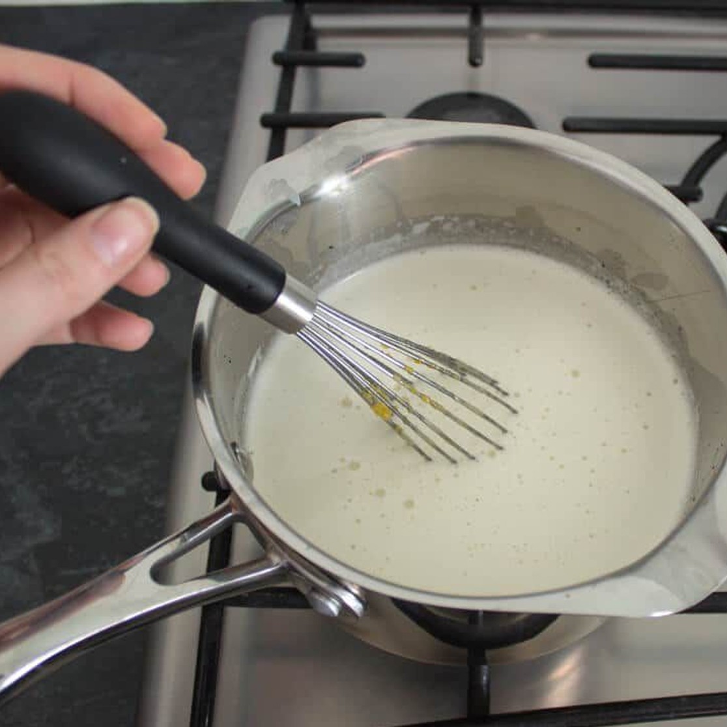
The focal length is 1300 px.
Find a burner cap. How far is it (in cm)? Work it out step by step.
Location: (472, 109)
Edge pixels: (412, 110), (527, 114)
Span in pixels = √((527 − 412)² + (114 − 110)²) = 115 px
Physical span ≈ 4.2 cm
Depth = focal length × physical span ÷ span in pixels = 1300 × 4.2 ÷ 115 = 47.5 cm
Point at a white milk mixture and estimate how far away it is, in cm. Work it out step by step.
Location: (550, 457)
Edge pixels: (249, 442), (692, 420)
Span in pixels = √((692 − 249)² + (442 − 420)²) = 444 px
Physical span ≈ 15.0 cm
Depth = focal length × physical span ÷ span in pixels = 1300 × 15.0 ÷ 444 = 43.9 cm
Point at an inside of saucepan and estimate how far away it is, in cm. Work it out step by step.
Location: (535, 220)
Edge pixels: (253, 235), (719, 283)
Span in pixels = √((719 − 253)² + (283 − 235)²) = 468 px
Physical span ≈ 15.8 cm
Depth = focal length × physical span ÷ span in pixels = 1300 × 15.8 ÷ 468 = 43.9 cm
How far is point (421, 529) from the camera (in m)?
0.416
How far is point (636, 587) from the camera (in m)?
0.334
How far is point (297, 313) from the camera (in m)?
0.375
